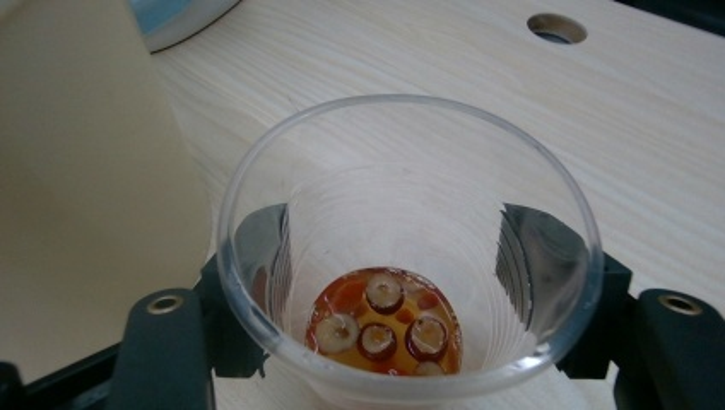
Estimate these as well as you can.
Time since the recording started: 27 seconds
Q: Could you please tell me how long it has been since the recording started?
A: 27 seconds.
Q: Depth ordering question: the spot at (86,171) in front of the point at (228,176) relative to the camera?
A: Yes.
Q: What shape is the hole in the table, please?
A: The hole in the table is round.
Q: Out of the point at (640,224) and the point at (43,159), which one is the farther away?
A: Of the point at (640,224) and the point at (43,159), the one with the larger depth is the point at (640,224).
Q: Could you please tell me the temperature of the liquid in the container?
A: Sorry, I can't tell from a photo.
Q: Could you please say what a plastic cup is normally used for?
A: It is normally used for holding drinks or other contents.
